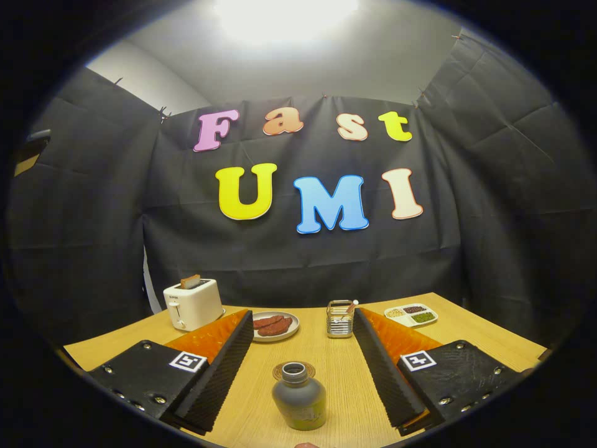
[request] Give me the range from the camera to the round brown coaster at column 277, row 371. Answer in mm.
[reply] About 309 millimeters.
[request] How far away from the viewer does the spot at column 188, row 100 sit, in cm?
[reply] About 163.6 centimeters.
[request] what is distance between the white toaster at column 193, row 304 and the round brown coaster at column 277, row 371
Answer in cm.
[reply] About 34.9 centimeters.
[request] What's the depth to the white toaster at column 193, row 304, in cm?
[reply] About 51.3 centimeters.
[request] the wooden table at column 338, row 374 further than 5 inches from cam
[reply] Yes.
